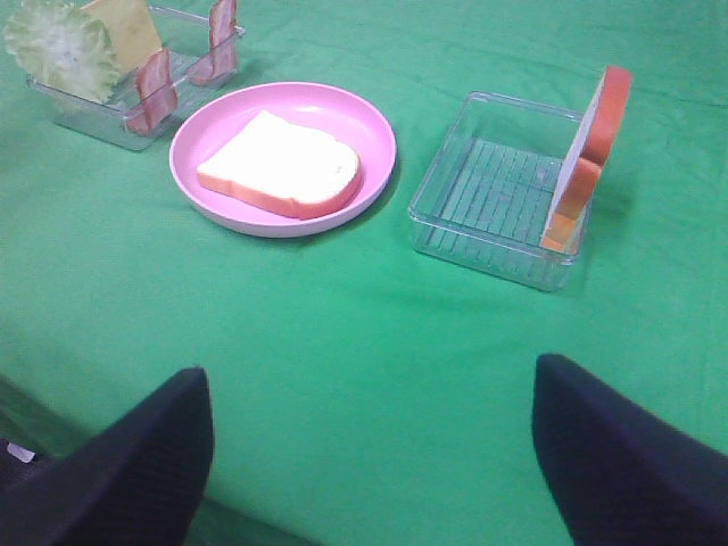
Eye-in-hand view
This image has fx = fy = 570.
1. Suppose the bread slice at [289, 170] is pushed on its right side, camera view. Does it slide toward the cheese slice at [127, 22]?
Yes.
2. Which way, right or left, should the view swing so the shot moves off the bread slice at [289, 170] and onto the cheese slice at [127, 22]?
Left.
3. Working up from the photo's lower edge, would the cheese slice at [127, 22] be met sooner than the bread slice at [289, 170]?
No.
